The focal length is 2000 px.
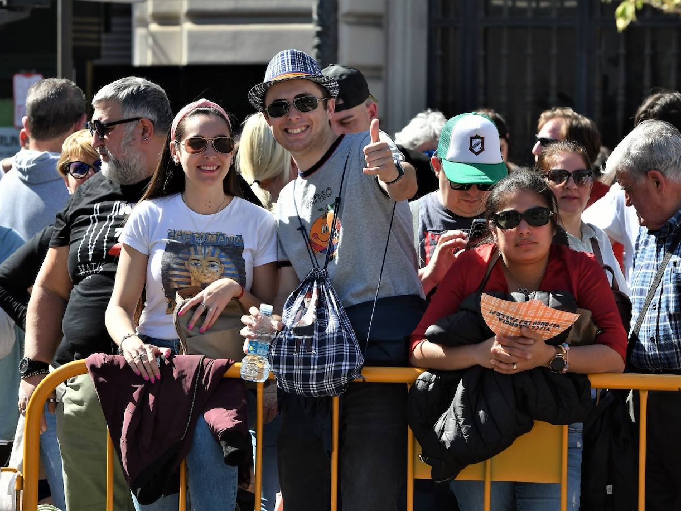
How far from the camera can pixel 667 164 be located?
7878 mm

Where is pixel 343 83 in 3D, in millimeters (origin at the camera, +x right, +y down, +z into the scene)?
(17, -862, 10031)

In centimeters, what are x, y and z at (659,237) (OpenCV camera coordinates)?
(126, -7, 788)

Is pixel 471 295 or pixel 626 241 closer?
pixel 471 295

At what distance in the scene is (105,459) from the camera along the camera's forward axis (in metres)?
7.91

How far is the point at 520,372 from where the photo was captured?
22.6ft

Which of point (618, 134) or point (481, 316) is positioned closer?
point (481, 316)

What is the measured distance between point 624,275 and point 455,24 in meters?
9.42

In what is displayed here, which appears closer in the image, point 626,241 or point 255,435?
point 255,435

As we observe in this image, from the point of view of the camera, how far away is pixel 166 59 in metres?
20.6

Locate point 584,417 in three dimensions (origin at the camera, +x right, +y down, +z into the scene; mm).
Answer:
(848, 561, 6929)

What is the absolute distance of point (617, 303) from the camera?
8077 mm

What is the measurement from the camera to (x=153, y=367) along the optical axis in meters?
7.22

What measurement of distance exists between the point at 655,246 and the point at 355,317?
1369mm

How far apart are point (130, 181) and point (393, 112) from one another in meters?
11.7

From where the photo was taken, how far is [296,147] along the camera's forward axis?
7.52 meters

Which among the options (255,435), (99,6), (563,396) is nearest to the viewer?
(563,396)

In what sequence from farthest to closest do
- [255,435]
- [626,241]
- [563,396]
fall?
[626,241] → [255,435] → [563,396]

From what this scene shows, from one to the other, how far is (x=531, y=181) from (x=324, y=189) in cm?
81

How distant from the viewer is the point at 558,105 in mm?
19967

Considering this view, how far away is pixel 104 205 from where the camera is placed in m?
8.37

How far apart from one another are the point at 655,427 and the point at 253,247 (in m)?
1.67

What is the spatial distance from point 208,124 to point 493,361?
1596 millimetres
